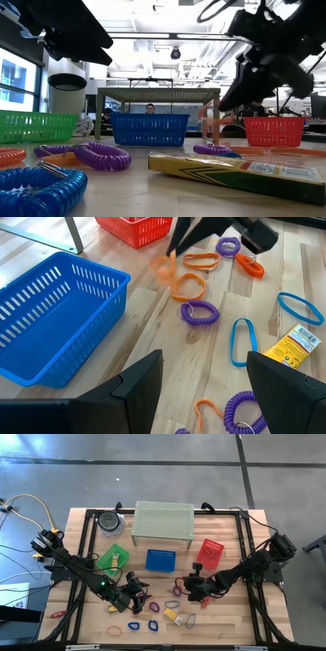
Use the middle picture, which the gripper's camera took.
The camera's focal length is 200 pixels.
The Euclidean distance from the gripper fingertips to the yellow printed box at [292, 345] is 19 cm.
